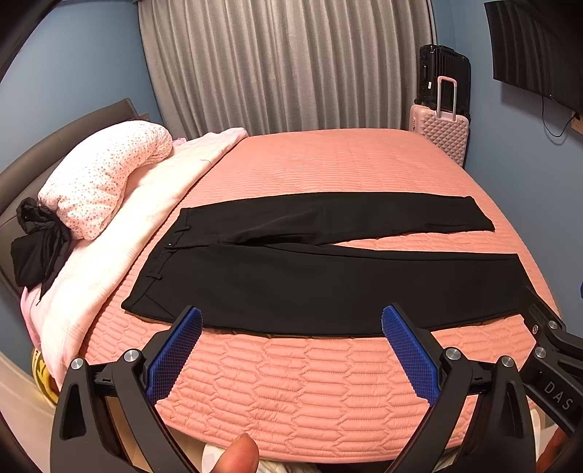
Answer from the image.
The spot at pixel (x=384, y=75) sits 115.9 centimetres from the camera.
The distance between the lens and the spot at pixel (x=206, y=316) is 35.1 centimetres.
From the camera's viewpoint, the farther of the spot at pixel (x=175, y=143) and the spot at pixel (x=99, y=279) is the spot at pixel (x=175, y=143).
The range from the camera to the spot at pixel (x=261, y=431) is 21.8 centimetres.
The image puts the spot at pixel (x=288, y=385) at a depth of 26.5 centimetres.
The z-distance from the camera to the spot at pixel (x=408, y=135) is 98.5 centimetres.
